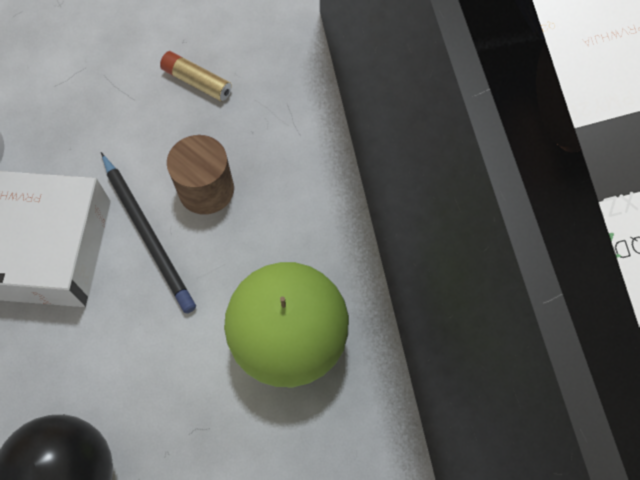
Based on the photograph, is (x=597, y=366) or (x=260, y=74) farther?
(x=260, y=74)

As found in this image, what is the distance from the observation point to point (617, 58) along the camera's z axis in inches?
10.44

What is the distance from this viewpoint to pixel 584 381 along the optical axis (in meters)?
0.17

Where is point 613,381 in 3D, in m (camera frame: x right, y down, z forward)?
(0.163, 0.079, 0.391)

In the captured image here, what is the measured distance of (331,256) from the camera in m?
0.43

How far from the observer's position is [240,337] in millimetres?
353

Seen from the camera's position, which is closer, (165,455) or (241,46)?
(165,455)

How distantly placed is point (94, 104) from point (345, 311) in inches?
9.26

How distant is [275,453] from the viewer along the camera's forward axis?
0.38m

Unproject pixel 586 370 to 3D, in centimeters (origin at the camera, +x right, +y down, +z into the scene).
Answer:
(6.6, 3.2, 17.5)

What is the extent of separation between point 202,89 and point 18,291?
0.17 metres

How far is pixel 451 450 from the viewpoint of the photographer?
1.042ft

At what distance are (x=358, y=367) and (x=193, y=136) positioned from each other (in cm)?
16.7

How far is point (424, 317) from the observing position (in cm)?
32.5

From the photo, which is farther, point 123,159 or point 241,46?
point 241,46

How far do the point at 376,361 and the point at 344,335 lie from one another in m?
0.04

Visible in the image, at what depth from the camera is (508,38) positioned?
49.0 cm
